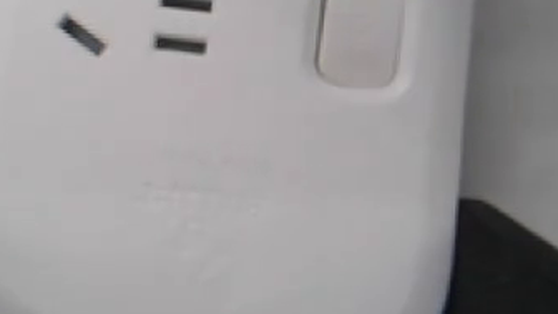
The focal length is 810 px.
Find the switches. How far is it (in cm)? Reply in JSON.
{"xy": [359, 27], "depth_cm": 11.0}
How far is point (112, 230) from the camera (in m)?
0.105
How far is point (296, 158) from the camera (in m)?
0.106
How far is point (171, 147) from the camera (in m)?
0.106
